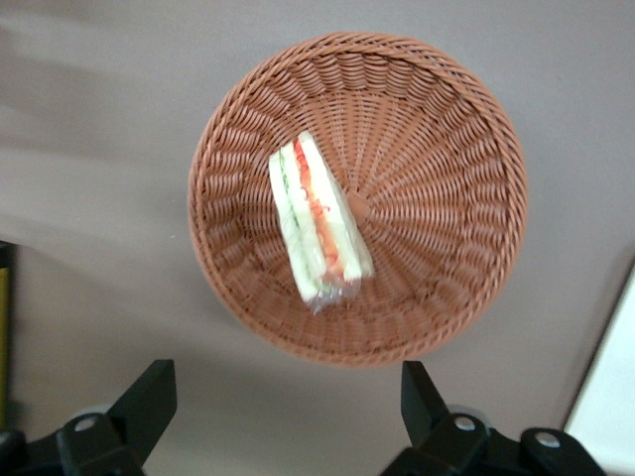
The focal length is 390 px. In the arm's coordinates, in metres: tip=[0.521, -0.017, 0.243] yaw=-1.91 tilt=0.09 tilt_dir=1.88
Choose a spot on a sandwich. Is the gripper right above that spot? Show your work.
Sandwich: pixel (317, 223)
Spot straight below the gripper: (313, 282)
Gap right in the picture ≈ 0.002 m
Gap up in the picture ≈ 0.038 m
Picture right, in the arm's axes = (cos(yaw), sin(yaw)) = (cos(-1.91), sin(-1.91)) = (-0.333, -0.943)
Picture up, in the arm's axes = (-sin(yaw), cos(yaw)) = (0.943, -0.333)
Move = gap right × picture right + gap up × picture up = 0.002 × (-0.333, -0.943) + 0.038 × (0.943, -0.333) = (0.035, -0.015) m
Goal = tip + move = (0.521, -0.017) + (0.035, -0.015) = (0.556, -0.032) m
Length of the move = √(0.035² + (-0.015)²) = 0.038 m
Lined up (within 0.02 m)? 0.038 ≥ 0.02, so no
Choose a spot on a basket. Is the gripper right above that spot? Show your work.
Basket: pixel (436, 130)
Spot straight below the gripper: (313, 282)
Gap right in the picture ≈ 0.106 m
Gap up in the picture ≈ 0.109 m
Picture right, in the arm's axes = (cos(yaw), sin(yaw)) = (cos(-1.91), sin(-1.91)) = (-0.333, -0.943)
Picture up, in the arm's axes = (-sin(yaw), cos(yaw)) = (0.943, -0.333)
Move = gap right × picture right + gap up × picture up = 0.106 × (-0.333, -0.943) + 0.109 × (0.943, -0.333) = (0.067, -0.136) m
Goal = tip + move = (0.521, -0.017) + (0.067, -0.136) = (0.588, -0.153) m
Length of the move = √(0.067² + (-0.136)²) = 0.152 m
Lined up (within 0.02 m)? 0.152 ≥ 0.02, so no
